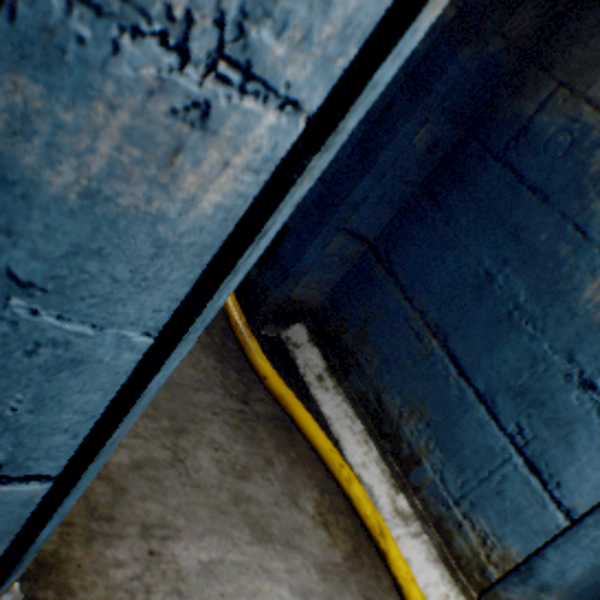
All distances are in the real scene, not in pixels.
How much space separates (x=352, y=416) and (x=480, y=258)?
840 mm

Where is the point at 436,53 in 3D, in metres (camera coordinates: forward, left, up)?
(2.93, -0.52, 0.94)

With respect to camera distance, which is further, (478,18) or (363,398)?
(363,398)

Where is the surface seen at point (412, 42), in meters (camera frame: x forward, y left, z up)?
(0.87, -0.13, 0.29)

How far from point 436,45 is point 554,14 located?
45cm

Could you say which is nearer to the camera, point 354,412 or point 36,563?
point 36,563

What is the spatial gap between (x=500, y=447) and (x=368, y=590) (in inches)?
27.4

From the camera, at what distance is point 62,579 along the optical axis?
162 cm

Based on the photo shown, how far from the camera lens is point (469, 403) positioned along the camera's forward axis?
2.69 meters

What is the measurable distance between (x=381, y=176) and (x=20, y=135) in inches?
97.2

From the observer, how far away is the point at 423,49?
345cm

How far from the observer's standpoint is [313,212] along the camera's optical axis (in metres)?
3.20

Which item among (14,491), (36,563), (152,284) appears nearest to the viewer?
(152,284)

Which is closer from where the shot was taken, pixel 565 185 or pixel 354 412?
pixel 565 185

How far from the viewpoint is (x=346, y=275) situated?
11.1ft

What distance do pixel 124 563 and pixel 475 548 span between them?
4.32 feet

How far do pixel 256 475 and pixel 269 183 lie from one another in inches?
70.7

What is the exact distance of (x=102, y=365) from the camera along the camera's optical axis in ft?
3.01

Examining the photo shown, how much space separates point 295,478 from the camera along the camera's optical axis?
2.62m

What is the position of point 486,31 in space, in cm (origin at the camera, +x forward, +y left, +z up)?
(282, -68, 97)

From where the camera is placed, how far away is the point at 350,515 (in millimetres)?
2656

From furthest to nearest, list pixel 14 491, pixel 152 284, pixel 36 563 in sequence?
pixel 36 563, pixel 14 491, pixel 152 284

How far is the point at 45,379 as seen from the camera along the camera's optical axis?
89 cm
